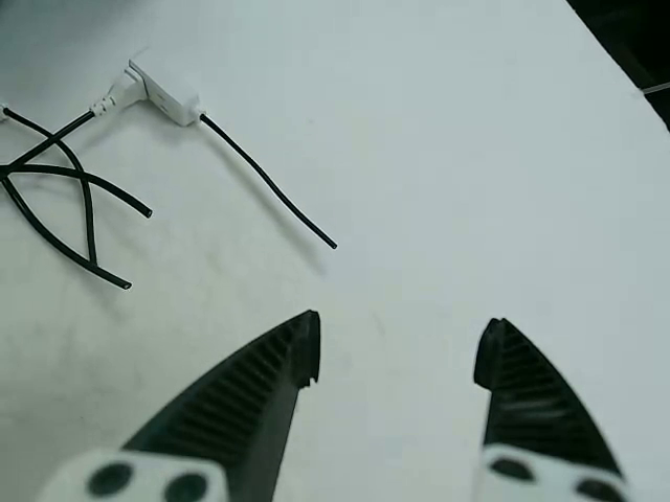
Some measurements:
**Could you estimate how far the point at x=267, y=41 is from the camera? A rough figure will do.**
14 in.

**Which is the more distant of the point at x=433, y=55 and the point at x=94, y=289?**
The point at x=433, y=55.

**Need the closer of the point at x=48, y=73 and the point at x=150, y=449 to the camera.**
The point at x=150, y=449.

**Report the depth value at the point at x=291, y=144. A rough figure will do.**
13 in.

